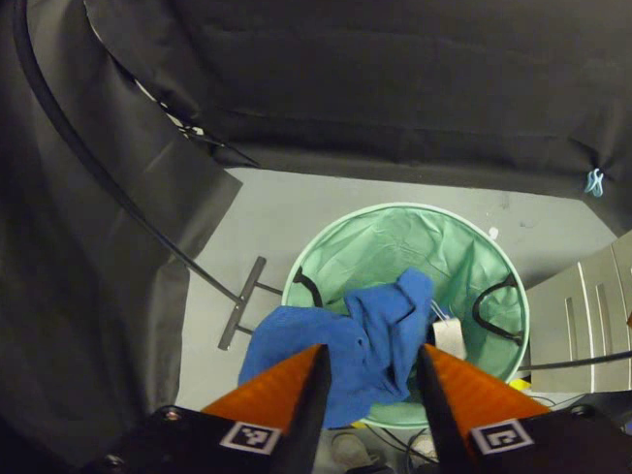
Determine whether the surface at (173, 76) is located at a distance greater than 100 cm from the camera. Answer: no
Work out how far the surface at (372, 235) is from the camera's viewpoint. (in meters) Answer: It's 0.574 m away.
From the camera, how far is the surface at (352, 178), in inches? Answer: 41.5 in.
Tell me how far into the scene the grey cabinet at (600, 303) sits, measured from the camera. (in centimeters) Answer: The camera is 43.8 cm from the grey cabinet at (600, 303).
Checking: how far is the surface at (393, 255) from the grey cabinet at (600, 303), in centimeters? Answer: Straight line: 49.4 cm.
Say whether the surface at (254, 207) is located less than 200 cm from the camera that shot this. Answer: yes
